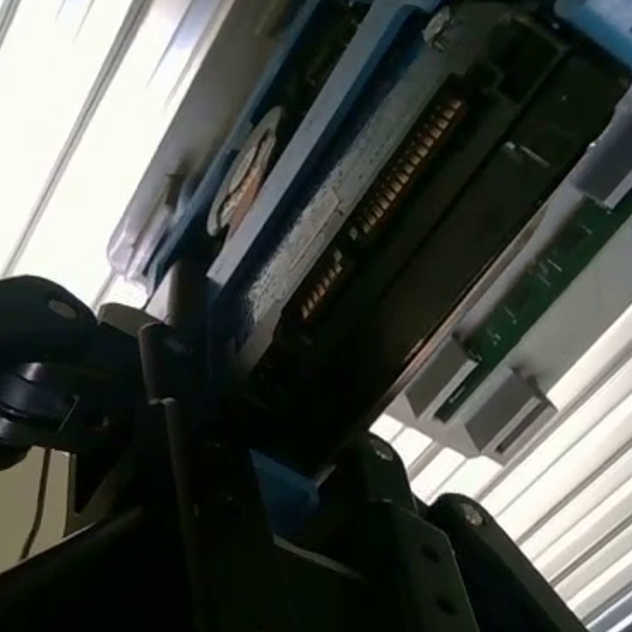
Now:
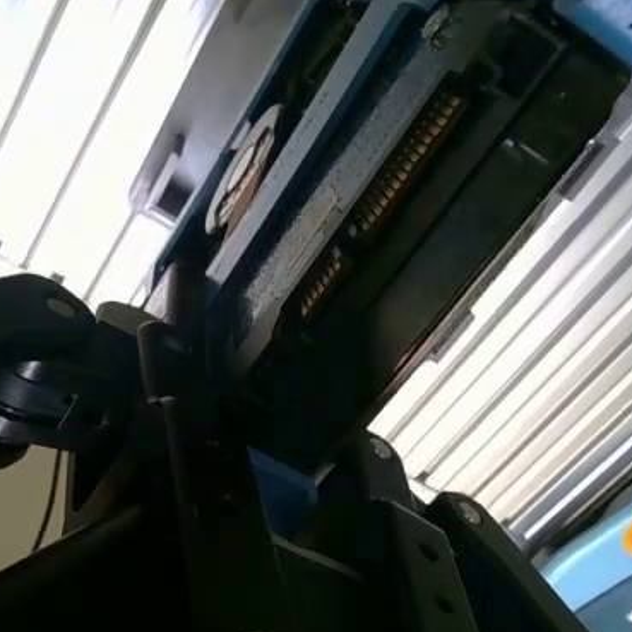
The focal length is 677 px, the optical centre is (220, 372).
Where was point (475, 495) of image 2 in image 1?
hidden
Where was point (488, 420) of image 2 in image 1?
[556, 519]
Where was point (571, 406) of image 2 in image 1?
out of view
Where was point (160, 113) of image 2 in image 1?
[149, 145]
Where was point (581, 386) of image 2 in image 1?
out of view
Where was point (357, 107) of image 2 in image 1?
on the gripper
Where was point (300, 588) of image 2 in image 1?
on the gripper
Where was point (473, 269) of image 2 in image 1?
on the gripper
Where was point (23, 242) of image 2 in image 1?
out of view
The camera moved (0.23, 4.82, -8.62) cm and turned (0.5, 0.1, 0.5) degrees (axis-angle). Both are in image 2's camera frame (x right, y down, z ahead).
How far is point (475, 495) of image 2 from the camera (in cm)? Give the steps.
Match in image 1: hidden, so can't triangulate
Estimated depth ≈ 47.6 cm
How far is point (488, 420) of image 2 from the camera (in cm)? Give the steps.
Match in image 1: (556, 519)
Lens distortion: small
With the camera's turn undone = (556, 519) rotated by (-0.5, -0.1, -0.5) degrees = (556, 522)
Shift in y = 522 − 420 = 102 px
Pixels from centre = 522 − 372 = 150 px
Depth = (focal length × move down − pixels from centre × move ahead) / shift = (677 × 4.82 − 150 × (-8.62)) / 102 = (3263.14 − (-1293)) / 102 = 4556.14 / 102 = 44.7 cm
